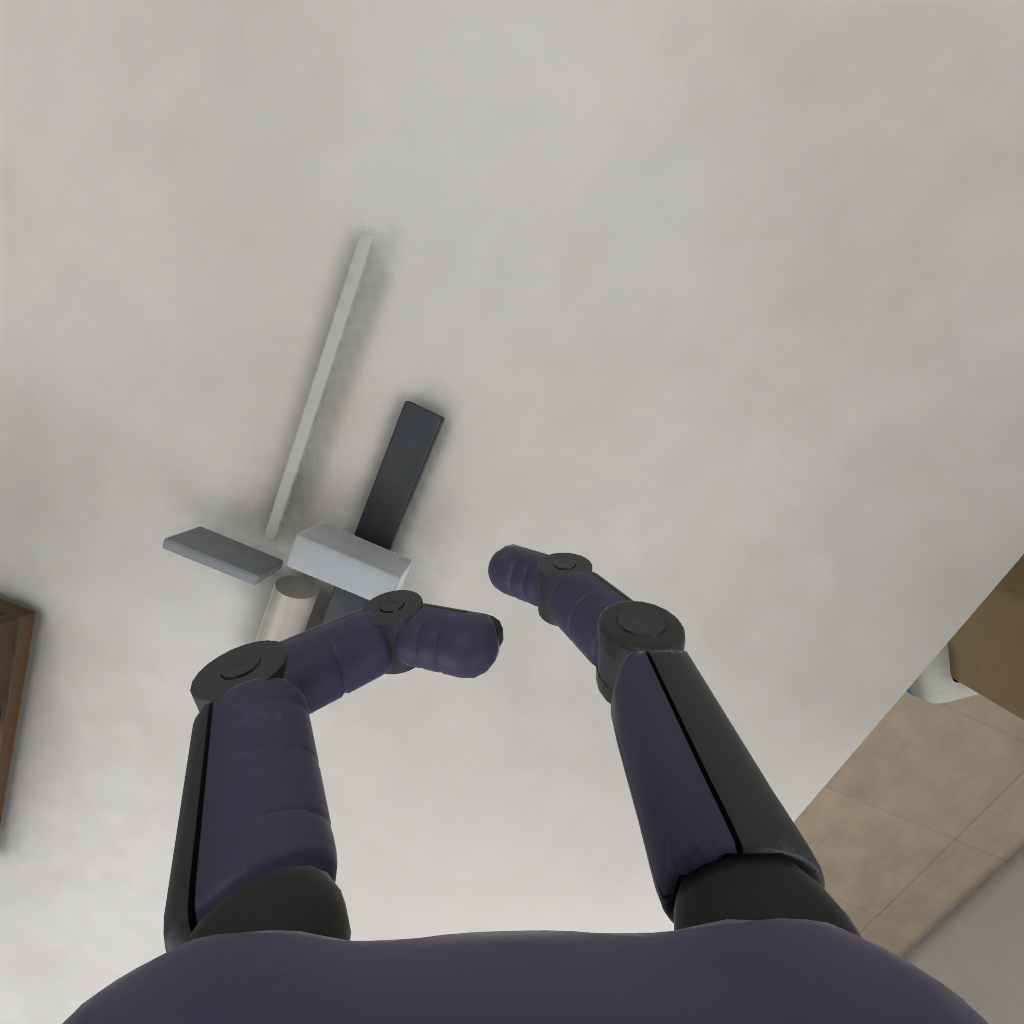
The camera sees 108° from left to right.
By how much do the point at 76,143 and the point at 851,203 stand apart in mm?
445

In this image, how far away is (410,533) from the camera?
0.266m

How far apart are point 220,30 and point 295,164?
6.7 cm

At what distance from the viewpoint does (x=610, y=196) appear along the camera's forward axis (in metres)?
0.215

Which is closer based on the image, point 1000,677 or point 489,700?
point 489,700

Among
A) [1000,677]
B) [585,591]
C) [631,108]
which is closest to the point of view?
[585,591]

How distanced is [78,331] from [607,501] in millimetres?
357

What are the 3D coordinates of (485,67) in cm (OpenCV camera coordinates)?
(-1.4, -24.1, 20.1)

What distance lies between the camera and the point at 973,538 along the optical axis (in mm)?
266

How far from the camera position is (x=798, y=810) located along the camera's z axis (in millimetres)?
328

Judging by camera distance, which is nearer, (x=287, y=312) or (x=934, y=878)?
(x=287, y=312)

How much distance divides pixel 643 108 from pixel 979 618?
2.209 ft

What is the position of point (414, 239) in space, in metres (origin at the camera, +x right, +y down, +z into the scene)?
(-0.058, -0.162, 0.221)

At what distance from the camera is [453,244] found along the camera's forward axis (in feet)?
0.727

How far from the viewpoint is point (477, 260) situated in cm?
22.4

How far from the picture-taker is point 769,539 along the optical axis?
0.266 metres

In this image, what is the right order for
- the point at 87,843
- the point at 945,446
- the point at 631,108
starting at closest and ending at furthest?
the point at 631,108, the point at 945,446, the point at 87,843

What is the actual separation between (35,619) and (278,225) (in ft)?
1.130

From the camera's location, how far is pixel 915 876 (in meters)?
1.454

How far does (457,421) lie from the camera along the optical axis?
9.71 inches

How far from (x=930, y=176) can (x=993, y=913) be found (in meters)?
2.627

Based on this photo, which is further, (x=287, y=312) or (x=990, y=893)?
(x=990, y=893)

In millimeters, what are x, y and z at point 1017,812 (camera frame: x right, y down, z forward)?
(1872, 1113, 1373)
